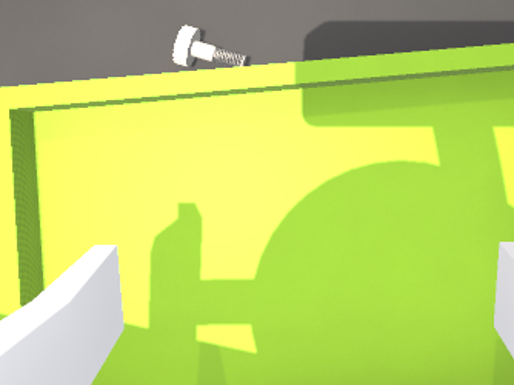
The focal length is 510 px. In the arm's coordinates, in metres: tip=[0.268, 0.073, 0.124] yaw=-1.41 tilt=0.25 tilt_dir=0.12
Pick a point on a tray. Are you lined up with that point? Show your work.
Tray: at (305, 244)
Spot straight below the gripper: (307, 243)
Offset right in the picture: about 0.000 m
Offset up in the picture: about 0.000 m
Picture right, in the arm's axes = (cos(yaw), sin(yaw)) = (cos(-1.41), sin(-1.41)) = (0.160, -0.987)
Picture up, in the arm's axes = (-sin(yaw), cos(yaw)) = (0.987, 0.160)
Move = offset right * picture right + offset up * picture up = 0.000 * (0.160, -0.987) + 0.000 * (0.987, 0.160) = (0.000, 0.000) m
New position = tip + move = (0.268, 0.073) + (0.000, 0.000) = (0.268, 0.073) m
Distance to move = sqrt(0.000^2 + 0.000^2) = 0.000 m
Lined up (within 0.02 m)? 0.000 < 0.02, so yes
